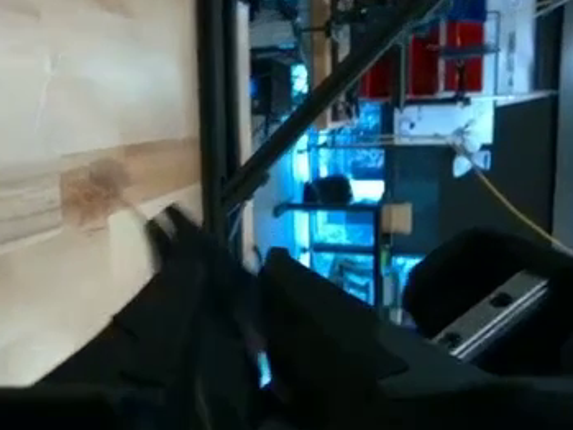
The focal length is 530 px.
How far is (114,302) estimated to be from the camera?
35.3 cm

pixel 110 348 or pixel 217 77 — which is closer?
pixel 110 348

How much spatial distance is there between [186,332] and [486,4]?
151.06 inches

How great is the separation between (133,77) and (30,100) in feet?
0.381

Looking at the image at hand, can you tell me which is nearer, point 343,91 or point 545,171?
point 343,91

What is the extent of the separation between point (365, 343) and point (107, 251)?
0.987ft

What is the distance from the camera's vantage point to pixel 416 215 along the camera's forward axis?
378.0 cm

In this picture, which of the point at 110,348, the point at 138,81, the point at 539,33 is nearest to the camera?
the point at 110,348

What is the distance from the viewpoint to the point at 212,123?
496 mm

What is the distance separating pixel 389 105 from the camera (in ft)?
11.515

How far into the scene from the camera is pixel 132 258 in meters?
0.377

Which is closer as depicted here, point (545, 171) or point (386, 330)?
point (386, 330)

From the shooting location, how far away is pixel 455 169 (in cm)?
367.5

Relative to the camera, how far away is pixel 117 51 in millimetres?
341

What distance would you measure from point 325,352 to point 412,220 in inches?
149.75

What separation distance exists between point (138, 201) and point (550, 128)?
3.795 meters

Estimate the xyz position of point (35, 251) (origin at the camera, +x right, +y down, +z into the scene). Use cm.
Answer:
(-13.3, 2.0, 26.7)

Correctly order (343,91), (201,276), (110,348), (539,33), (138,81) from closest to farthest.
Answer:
1. (110,348)
2. (201,276)
3. (138,81)
4. (343,91)
5. (539,33)

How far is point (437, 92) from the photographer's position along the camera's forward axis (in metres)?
3.445

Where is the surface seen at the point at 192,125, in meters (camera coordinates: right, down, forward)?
(-0.086, -0.082, 0.479)

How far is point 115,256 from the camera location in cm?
35.2

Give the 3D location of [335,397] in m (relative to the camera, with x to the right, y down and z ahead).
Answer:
(0.006, 0.023, 0.070)

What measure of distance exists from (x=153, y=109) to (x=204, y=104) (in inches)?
3.94
